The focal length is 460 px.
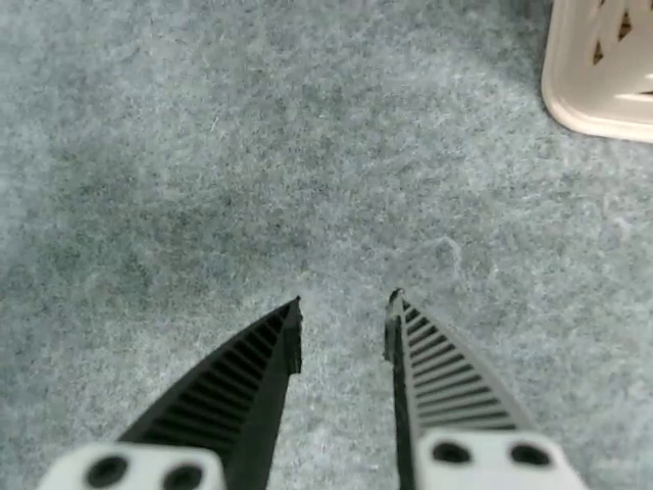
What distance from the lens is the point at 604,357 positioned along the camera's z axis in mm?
160

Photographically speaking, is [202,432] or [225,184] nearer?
[202,432]

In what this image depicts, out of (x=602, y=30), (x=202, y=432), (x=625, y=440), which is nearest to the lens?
(x=202, y=432)

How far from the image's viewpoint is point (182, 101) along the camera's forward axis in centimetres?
18.0

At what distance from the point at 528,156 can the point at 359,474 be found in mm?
128

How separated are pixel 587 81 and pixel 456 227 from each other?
0.060 metres

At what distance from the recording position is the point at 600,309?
0.526 ft

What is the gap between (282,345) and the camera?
0.383 feet

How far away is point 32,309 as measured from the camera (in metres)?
0.184

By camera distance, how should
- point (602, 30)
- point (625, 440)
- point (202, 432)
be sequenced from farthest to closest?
point (625, 440) → point (602, 30) → point (202, 432)

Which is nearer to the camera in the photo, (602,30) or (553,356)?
(602,30)

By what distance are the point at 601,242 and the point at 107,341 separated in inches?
7.29

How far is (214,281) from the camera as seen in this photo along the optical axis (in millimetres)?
176

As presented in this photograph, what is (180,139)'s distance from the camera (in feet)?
0.590

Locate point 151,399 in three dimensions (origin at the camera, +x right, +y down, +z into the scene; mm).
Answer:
(-67, 59, 177)

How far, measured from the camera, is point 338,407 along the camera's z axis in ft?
0.550

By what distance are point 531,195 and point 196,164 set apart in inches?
4.90

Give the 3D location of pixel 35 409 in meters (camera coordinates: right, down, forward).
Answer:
(-0.115, 0.065, 0.182)

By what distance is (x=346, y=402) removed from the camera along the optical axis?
167 mm

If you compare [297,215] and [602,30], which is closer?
[602,30]

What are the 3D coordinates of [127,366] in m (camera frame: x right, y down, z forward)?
(-0.076, 0.047, 0.178)

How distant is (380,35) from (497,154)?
0.062 metres

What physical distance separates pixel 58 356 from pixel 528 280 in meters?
0.180
